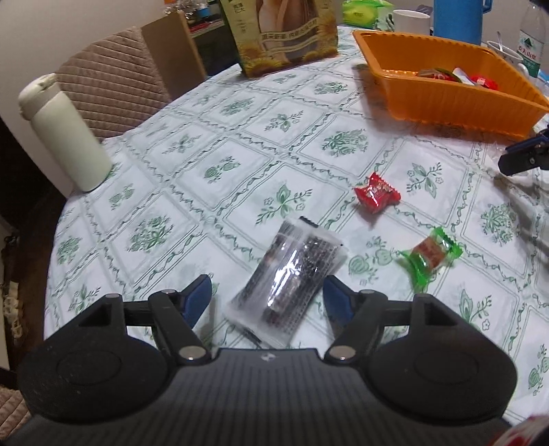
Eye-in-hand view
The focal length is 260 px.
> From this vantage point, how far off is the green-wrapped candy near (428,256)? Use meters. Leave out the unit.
0.145
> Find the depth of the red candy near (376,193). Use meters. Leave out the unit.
0.180
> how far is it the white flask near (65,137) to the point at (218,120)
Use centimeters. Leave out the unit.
21.8
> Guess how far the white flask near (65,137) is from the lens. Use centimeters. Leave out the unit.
24.7
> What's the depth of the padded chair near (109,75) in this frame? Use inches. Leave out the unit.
27.9
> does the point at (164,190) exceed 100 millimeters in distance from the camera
Yes.
